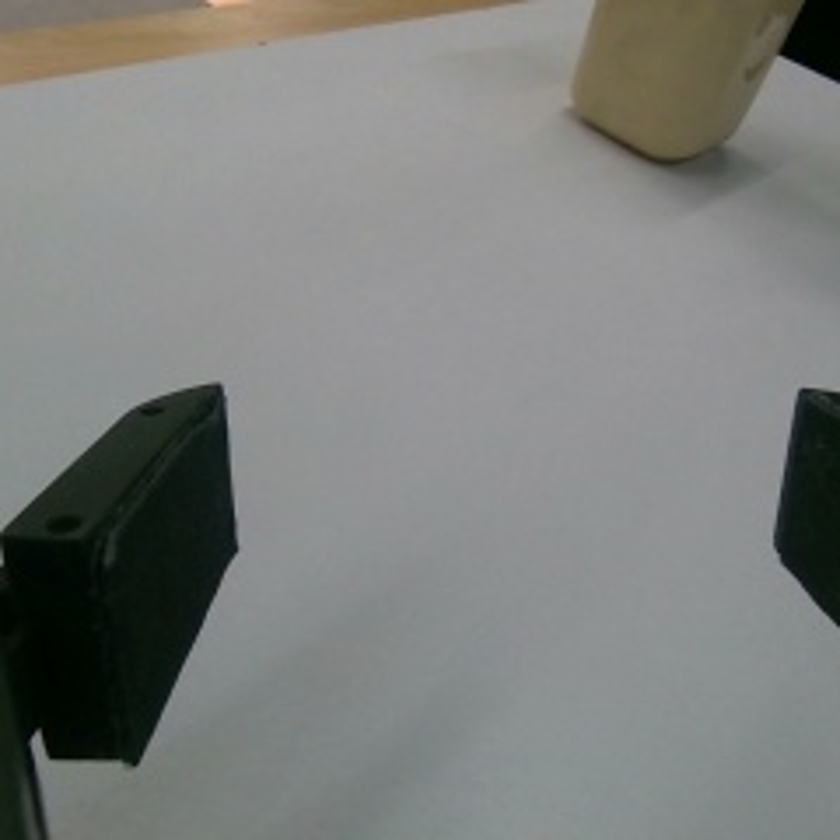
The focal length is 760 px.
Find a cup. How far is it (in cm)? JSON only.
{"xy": [677, 68], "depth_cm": 37.5}
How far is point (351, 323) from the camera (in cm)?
26.8
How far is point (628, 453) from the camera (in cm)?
25.1
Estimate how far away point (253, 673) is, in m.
0.173
